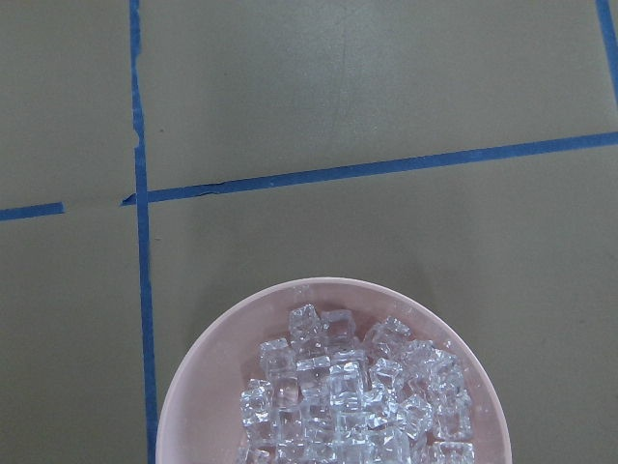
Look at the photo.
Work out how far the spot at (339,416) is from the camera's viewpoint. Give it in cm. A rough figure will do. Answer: Looks like 30 centimetres.
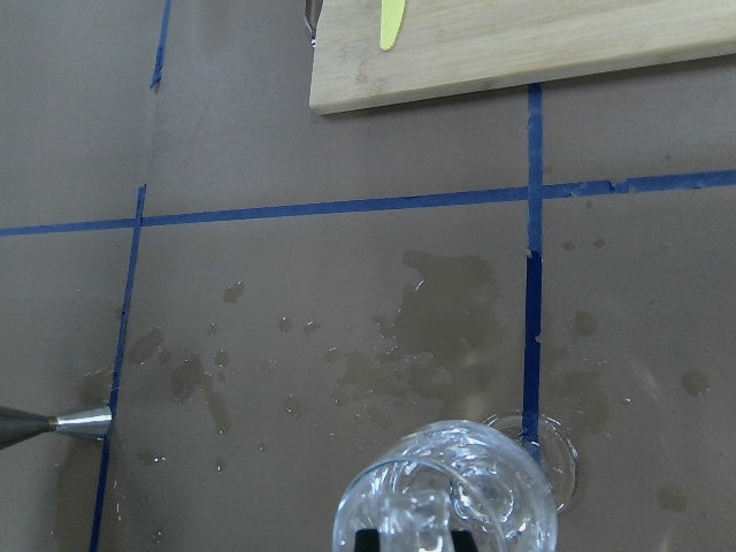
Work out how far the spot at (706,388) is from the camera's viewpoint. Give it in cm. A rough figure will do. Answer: Looks like 31 centimetres.
